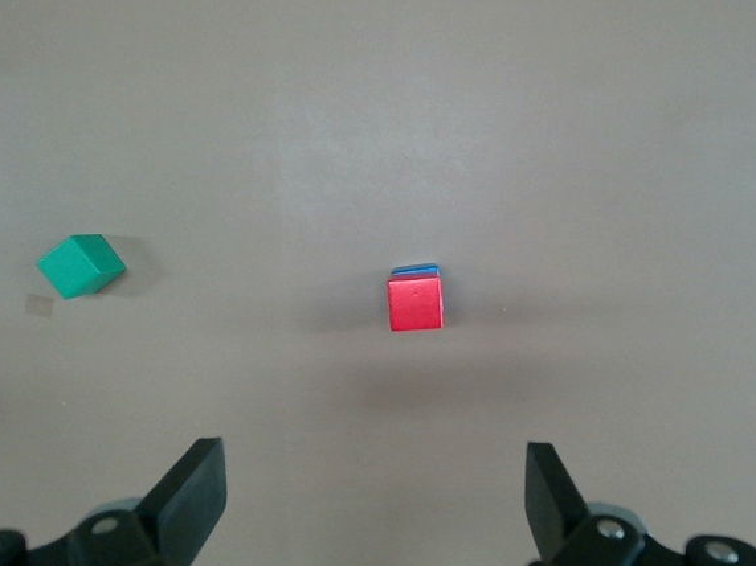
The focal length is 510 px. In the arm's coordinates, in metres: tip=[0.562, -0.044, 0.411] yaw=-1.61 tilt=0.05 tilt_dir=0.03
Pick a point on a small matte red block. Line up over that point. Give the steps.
Small matte red block: pixel (415, 296)
Spot straight below the gripper: (400, 308)
Gap right in the image ≈ 0.014 m
Gap up in the image ≈ 0.012 m
Image right, in the arm's axes = (cos(yaw), sin(yaw)) = (cos(-1.61), sin(-1.61)) = (-0.039, -0.999)
Image up, in the arm's axes = (-sin(yaw), cos(yaw)) = (0.999, -0.039)
Move = gap right × image right + gap up × image up = 0.014 × (-0.039, -0.999) + 0.012 × (0.999, -0.039) = (0.011, -0.014) m
New position = tip + move = (0.562, -0.044) + (0.011, -0.014) = (0.573, -0.058) m
Distance to move = √(0.011² + (-0.014)²) = 0.018 m
Already lined up (within 0.02 m)? 0.018 < 0.02, so yes
